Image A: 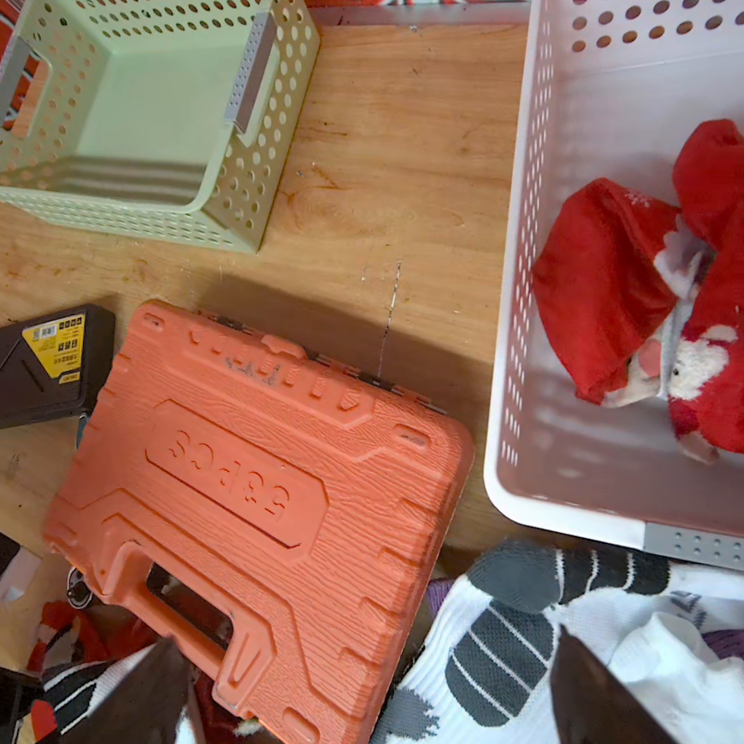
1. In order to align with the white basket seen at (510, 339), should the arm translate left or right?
Right
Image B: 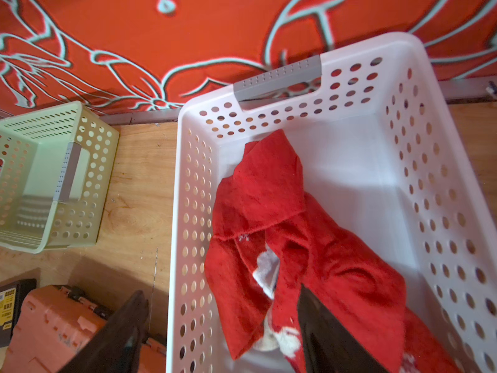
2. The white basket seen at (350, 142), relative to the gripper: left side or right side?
Right
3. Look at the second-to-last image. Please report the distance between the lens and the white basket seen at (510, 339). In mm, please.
242 millimetres
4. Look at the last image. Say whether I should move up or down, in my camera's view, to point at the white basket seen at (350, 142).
Up
